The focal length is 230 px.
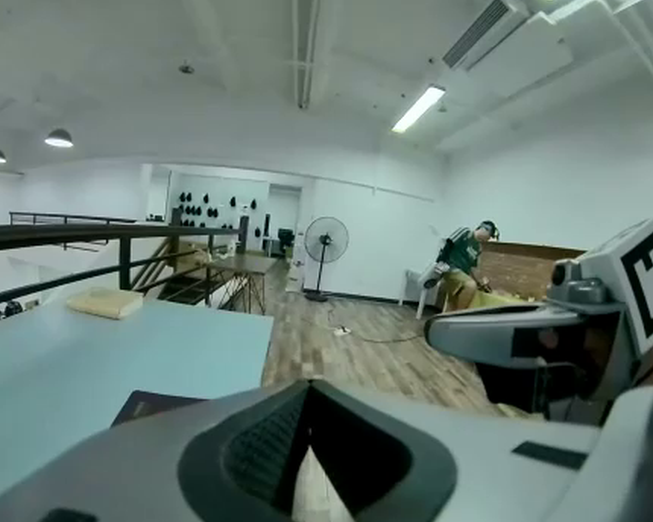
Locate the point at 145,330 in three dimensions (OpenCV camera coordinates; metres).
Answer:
(-0.503, 0.194, 0.507)

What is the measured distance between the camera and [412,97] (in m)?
2.86

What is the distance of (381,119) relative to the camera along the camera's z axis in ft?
12.21

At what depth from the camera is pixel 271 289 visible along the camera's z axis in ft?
12.93

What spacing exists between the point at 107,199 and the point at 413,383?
6.12 m

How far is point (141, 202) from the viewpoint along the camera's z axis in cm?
369.1

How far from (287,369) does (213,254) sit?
51.98 inches

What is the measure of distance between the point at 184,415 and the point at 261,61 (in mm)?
3983

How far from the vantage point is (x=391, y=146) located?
3.86m

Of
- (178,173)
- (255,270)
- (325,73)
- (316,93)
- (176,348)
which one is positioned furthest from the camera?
(178,173)

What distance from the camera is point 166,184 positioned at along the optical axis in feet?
15.62

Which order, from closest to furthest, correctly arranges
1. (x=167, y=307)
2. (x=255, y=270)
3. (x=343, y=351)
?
(x=167, y=307), (x=255, y=270), (x=343, y=351)

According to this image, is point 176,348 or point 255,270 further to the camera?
point 255,270

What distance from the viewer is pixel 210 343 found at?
0.54 metres

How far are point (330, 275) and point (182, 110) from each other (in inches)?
161.18

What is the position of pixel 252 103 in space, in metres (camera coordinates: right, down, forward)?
(-1.256, -2.822, 3.473)

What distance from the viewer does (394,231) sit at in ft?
13.22

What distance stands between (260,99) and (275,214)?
3.00 m

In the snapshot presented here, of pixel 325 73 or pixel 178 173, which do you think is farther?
pixel 178 173

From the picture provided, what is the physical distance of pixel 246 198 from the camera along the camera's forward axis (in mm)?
5471

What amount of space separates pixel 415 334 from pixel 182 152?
4.76 metres

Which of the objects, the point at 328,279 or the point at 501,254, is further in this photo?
the point at 328,279

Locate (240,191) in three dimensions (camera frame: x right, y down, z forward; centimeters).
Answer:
(-216.3, -178.3, 542.9)
